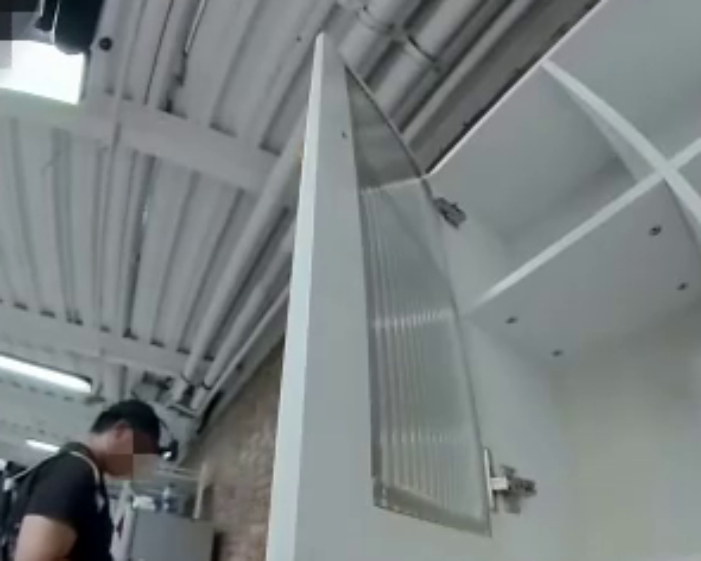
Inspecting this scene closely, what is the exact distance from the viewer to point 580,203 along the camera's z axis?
650 mm

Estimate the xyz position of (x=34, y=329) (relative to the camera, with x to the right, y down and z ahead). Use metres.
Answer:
(-2.523, 0.222, 2.218)

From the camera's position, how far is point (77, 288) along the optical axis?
2146 millimetres

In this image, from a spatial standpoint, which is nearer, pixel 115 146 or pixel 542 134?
pixel 542 134

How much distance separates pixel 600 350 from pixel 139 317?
2.766 m

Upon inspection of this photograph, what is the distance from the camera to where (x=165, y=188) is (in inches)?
68.82

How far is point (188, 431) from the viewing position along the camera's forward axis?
10.100 ft

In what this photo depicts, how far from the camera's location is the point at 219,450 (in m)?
2.343

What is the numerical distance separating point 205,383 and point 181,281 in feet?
2.478

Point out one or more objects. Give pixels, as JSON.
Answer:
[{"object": "door", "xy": [381, 343]}]

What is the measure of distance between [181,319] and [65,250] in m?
0.951

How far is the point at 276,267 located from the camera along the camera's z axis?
1.643 meters

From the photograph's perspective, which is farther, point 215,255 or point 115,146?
point 215,255

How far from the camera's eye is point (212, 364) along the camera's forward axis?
2.198 m

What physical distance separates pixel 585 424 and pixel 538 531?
0.702 feet

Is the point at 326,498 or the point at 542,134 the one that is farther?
the point at 542,134

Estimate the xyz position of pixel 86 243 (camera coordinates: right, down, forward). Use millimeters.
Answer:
(-1582, -324, 1898)

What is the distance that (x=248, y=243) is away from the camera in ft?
5.001
